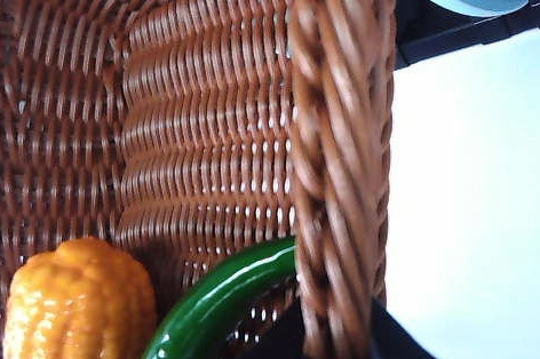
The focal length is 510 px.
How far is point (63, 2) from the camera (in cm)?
22.1
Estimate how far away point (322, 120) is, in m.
0.10
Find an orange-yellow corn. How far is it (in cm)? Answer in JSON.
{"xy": [76, 321], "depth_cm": 17.3}
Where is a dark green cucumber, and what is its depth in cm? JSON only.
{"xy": [206, 317], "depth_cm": 14.9}
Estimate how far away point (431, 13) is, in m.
0.47
